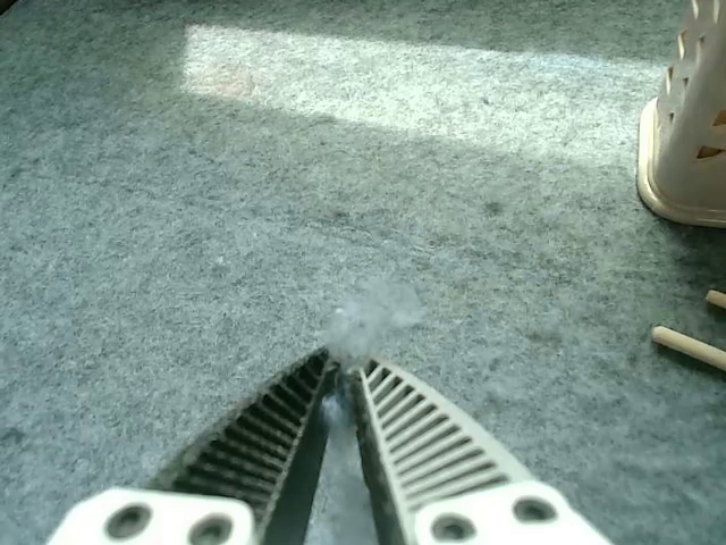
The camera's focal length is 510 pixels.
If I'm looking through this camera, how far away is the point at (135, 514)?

Maybe 0.075 m.

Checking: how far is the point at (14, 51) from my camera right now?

I'd say 0.374 m.

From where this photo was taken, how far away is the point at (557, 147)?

Depth: 0.234 m.

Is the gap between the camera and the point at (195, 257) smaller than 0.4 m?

Yes

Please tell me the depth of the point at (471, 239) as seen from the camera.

I'd estimate 0.216 m.

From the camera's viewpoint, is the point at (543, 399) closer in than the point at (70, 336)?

Yes

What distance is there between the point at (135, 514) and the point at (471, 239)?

Somewhere around 0.169 m.

